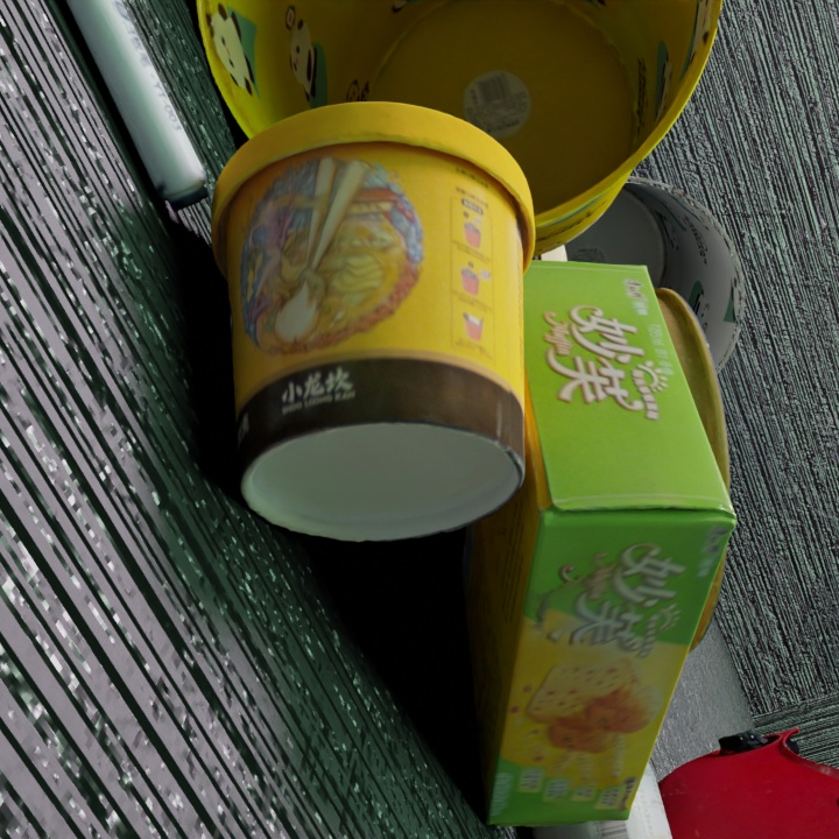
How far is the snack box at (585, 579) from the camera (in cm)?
47.1
